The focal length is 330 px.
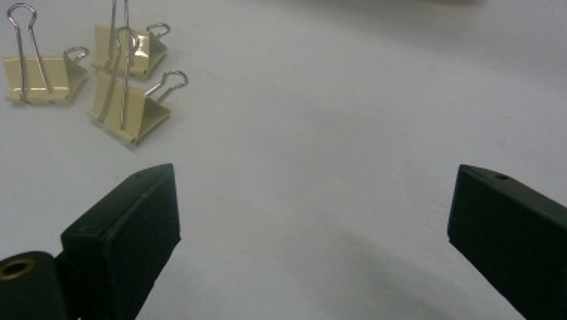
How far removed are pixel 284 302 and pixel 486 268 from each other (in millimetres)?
70

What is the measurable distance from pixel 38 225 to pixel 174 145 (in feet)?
0.24

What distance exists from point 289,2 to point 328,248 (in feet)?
0.60

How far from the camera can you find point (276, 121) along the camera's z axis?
0.570ft

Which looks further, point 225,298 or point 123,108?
point 123,108

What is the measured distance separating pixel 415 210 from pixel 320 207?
0.132 feet

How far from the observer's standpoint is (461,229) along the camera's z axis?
0.09 metres

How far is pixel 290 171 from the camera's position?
156 mm

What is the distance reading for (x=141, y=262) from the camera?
0.234ft

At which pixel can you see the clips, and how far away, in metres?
(126, 106), 0.173 metres

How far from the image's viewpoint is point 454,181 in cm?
14.5

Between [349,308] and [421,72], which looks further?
[421,72]

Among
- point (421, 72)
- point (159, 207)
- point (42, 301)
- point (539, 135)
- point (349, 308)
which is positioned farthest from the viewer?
point (421, 72)

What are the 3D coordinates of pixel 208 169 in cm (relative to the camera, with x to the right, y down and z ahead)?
(-3.7, 0.5, 16.0)

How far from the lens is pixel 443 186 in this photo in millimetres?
144

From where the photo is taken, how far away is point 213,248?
13.7cm

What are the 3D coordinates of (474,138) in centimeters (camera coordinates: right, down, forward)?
(9.3, -1.0, 15.7)

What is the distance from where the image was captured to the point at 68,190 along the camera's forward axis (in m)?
0.16
